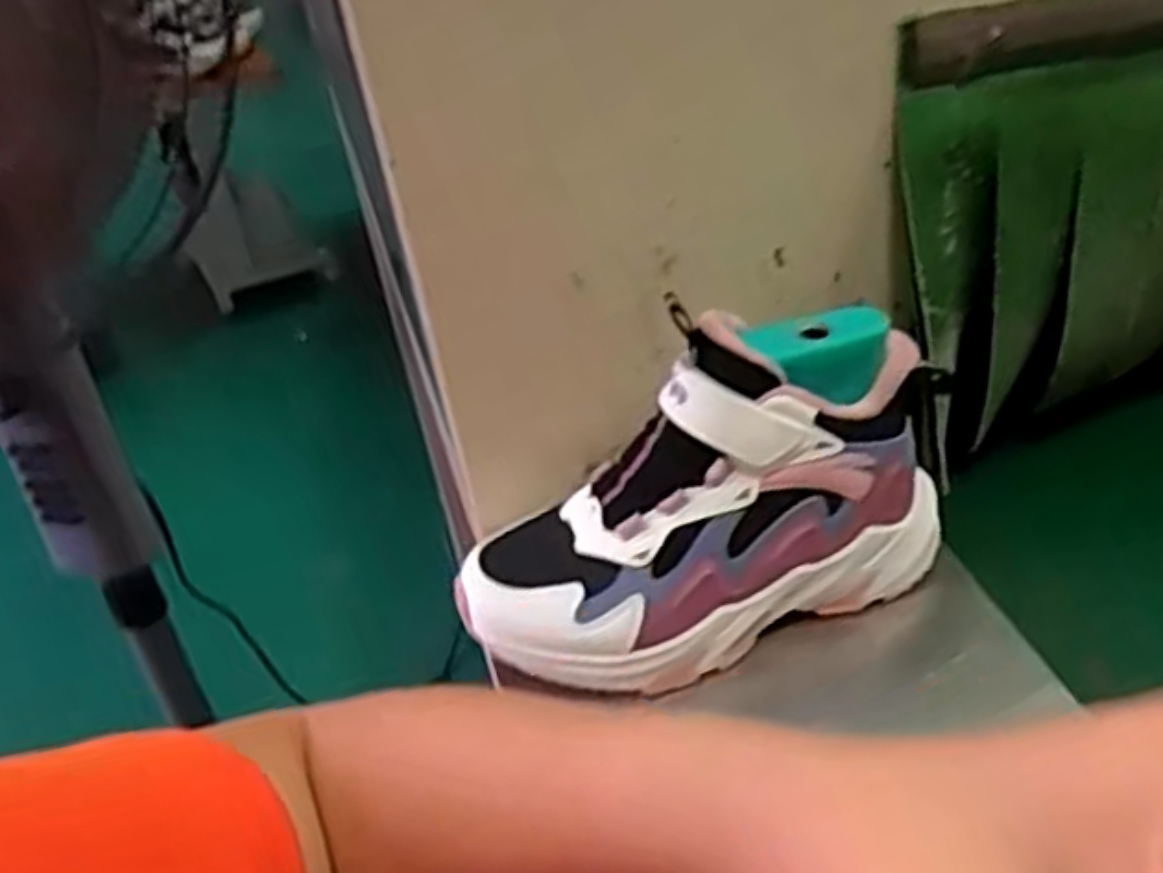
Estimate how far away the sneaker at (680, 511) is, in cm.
50.8
